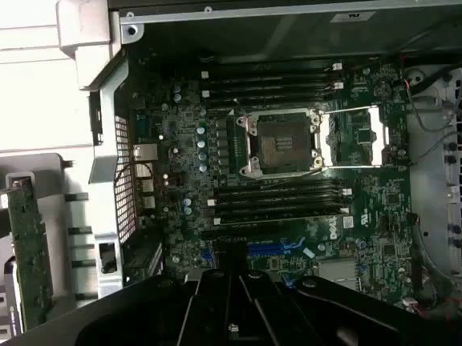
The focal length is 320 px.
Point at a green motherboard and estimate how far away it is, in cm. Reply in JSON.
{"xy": [314, 211], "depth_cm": 35.3}
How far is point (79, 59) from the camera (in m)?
0.203
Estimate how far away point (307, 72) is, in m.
0.350
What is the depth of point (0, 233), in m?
0.344
